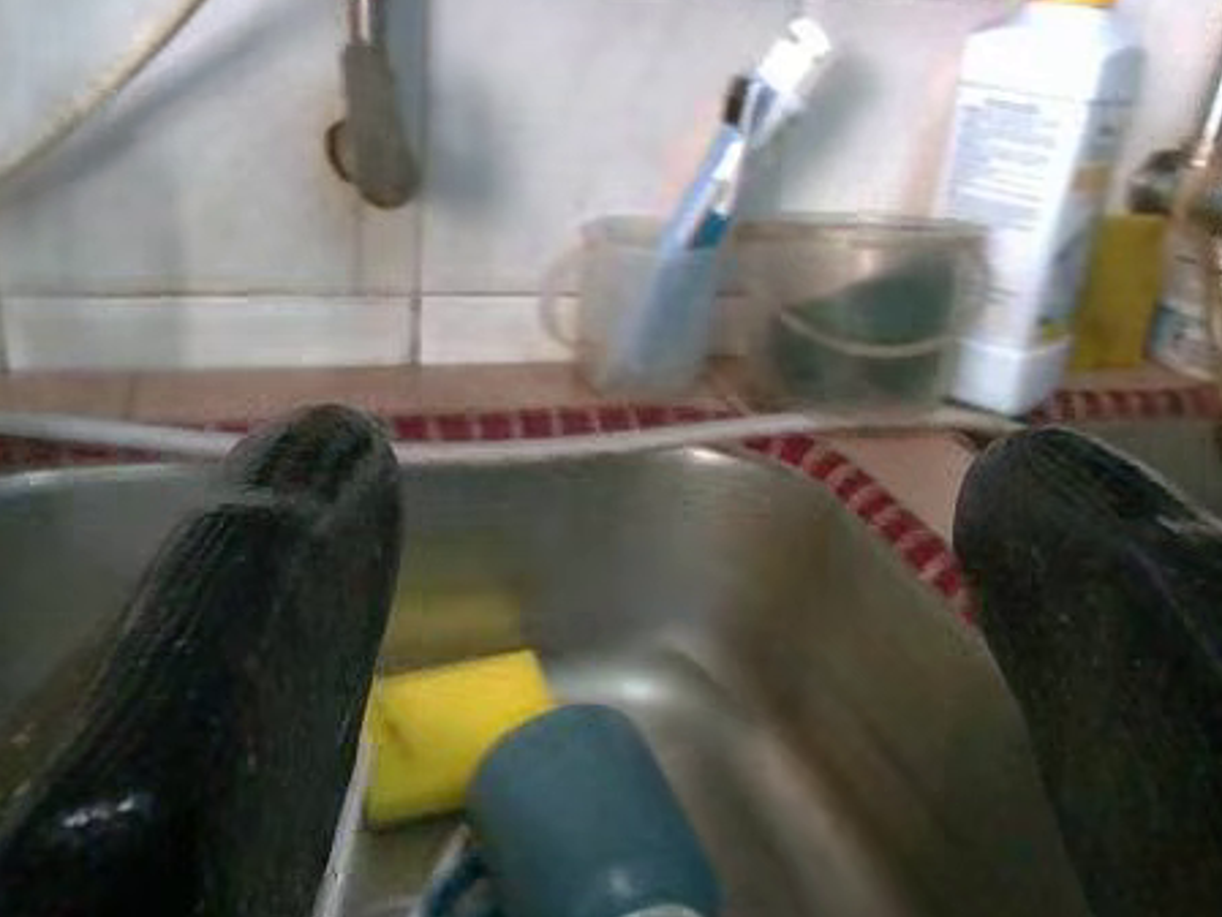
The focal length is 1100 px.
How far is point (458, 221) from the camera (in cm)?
54.7
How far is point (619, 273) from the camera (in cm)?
52.2
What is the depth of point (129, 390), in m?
0.50
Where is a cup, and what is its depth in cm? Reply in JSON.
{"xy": [586, 842], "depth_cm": 39.8}
